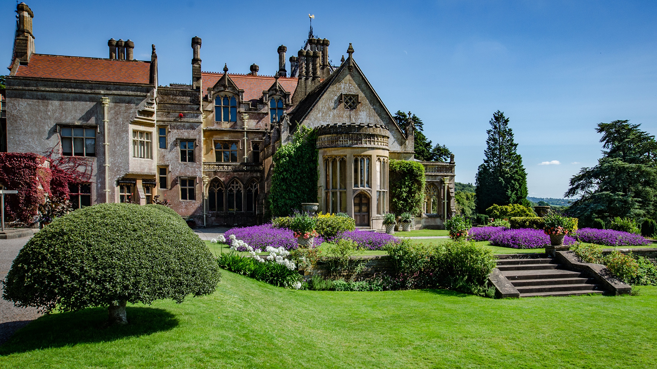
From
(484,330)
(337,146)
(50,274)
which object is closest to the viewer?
(50,274)

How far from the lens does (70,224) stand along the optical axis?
6461mm

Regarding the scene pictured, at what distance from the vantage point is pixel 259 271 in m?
13.0

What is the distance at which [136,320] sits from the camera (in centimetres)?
761

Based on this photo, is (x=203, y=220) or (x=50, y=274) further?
(x=203, y=220)

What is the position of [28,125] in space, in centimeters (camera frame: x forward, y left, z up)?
(2350, 1741, 340)

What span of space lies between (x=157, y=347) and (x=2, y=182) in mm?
18986

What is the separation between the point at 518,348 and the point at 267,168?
22311mm

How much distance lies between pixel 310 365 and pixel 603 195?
30.5 meters

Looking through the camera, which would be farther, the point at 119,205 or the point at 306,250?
the point at 306,250

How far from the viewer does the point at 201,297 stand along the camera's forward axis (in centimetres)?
951

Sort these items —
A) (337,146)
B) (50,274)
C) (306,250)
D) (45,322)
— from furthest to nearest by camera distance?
1. (337,146)
2. (306,250)
3. (45,322)
4. (50,274)

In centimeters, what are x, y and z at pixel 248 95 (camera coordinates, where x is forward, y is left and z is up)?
(3497, 694, 771)

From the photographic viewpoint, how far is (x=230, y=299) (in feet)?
32.3

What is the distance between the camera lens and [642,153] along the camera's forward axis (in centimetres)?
3144

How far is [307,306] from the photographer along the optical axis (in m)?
11.1

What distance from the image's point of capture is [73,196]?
2398 centimetres

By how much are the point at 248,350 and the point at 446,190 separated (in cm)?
2304

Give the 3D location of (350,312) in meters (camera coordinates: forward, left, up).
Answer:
(10.92, -0.60, -3.45)

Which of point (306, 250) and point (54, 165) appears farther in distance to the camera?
point (54, 165)

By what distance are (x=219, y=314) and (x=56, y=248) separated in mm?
3702

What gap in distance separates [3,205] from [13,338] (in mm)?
14264

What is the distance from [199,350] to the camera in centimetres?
694
